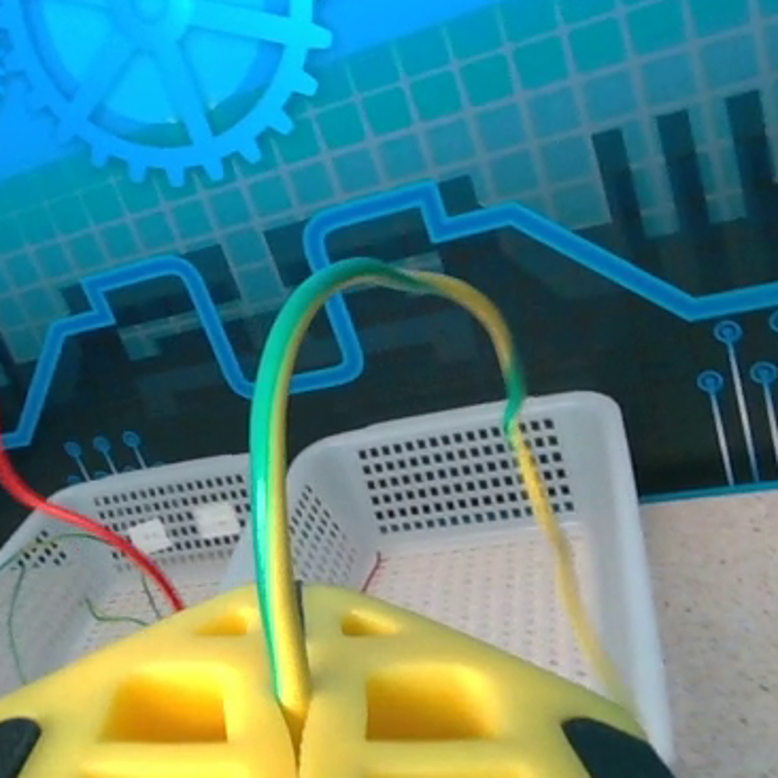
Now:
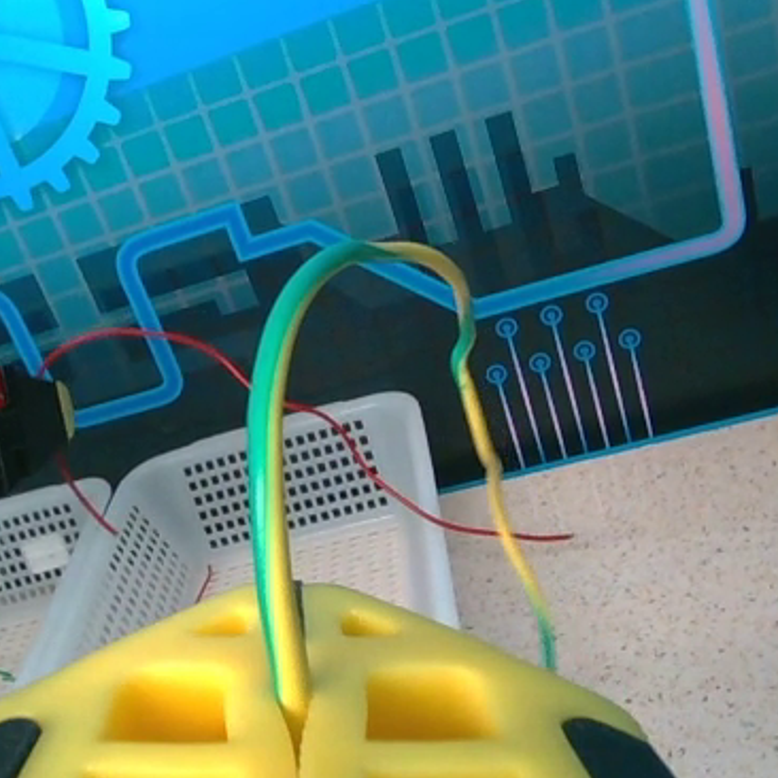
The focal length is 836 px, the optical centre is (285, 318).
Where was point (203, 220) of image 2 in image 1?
[396, 197]
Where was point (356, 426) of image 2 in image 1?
[545, 424]
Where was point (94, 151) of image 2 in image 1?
[288, 122]
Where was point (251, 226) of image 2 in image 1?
[448, 206]
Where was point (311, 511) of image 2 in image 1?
[489, 508]
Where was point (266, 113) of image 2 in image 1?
[473, 86]
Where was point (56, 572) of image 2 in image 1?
[225, 540]
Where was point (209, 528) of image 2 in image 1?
[380, 513]
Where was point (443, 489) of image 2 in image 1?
[642, 500]
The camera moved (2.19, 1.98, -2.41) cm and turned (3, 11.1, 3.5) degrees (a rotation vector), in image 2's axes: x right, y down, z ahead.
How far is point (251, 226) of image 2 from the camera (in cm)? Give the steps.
In image 1: (448, 206)
Lens distortion: small
Corrected for the turn = (448, 206) rotated by (-3, -11.1, -3.5) degrees = (278, 247)
Disparity in x = 278 - 251 = 27 px
Pixels from centre = 278 - 285 = -7 px
Depth = (focal length * move right - pixels from centre * move ahead) / disparity = (836 * 2.19 - (-7) * (-2.41)) / 27 = (1830.84 - 16.87) / 27 = 1813.97 / 27 = 67.2 cm
